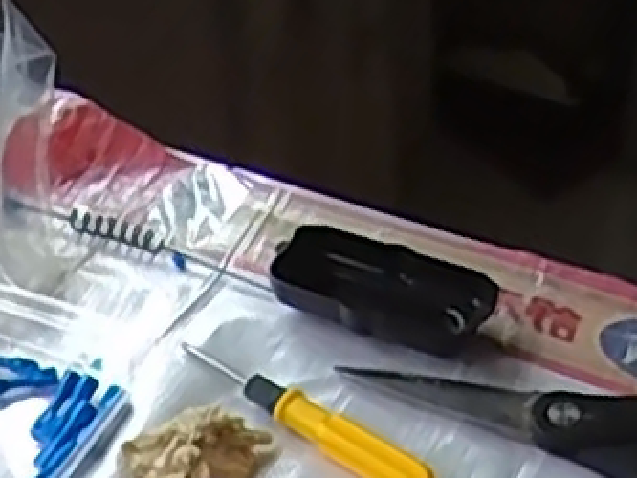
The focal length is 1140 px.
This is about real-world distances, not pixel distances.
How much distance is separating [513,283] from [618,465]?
132 millimetres

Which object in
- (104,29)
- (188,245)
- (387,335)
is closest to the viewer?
(387,335)

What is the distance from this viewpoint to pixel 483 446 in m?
0.51

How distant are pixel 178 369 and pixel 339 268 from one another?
4.09 inches

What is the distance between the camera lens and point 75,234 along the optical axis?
0.63m

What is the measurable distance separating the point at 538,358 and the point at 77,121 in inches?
12.35

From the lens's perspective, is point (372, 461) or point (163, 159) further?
point (163, 159)

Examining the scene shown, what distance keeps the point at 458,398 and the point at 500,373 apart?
3.0cm

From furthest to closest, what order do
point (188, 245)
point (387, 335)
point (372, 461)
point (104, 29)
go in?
1. point (104, 29)
2. point (188, 245)
3. point (387, 335)
4. point (372, 461)

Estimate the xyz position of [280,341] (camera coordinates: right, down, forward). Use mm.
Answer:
(-19, 51, 562)

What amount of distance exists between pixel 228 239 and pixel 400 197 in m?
1.33

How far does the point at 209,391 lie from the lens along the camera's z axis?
53.6 centimetres

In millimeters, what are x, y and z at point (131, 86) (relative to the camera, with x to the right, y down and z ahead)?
(-292, -237, 1775)

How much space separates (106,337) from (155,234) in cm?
8.5

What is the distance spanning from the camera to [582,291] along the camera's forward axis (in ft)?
1.94

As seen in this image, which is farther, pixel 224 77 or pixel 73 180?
pixel 224 77

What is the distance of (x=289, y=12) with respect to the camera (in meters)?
1.60

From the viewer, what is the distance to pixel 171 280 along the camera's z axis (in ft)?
2.00

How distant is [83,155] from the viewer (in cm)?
68.3

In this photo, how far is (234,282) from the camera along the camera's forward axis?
59.8cm

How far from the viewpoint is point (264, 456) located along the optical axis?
0.51 metres

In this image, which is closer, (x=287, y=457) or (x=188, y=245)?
(x=287, y=457)

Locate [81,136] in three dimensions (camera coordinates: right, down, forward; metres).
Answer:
(-0.143, -0.062, 0.683)
